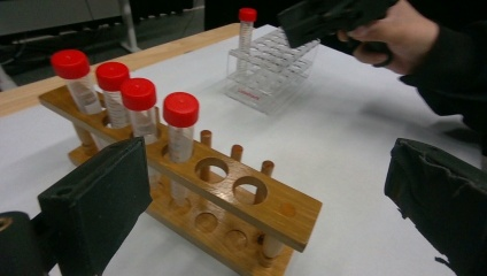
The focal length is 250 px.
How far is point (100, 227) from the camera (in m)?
0.064
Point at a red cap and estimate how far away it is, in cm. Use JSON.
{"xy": [179, 105], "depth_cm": 14.6}
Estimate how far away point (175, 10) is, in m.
2.414
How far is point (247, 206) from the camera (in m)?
0.153
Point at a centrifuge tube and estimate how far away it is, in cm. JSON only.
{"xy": [111, 74], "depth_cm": 16.1}
